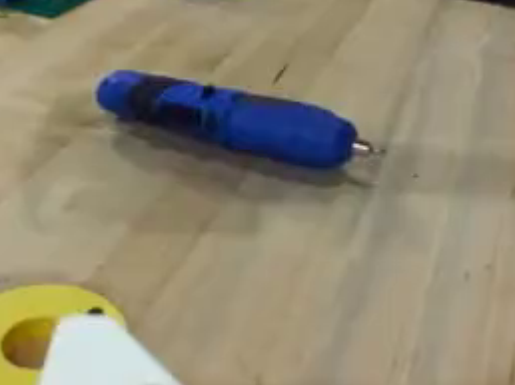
the screwdriver seen at (284, 130) span across = 1.7 inches
est. length of the screwdriver seen at (284, 130) = 8.8 inches
depth reading for the screwdriver seen at (284, 130) = 20.8 inches
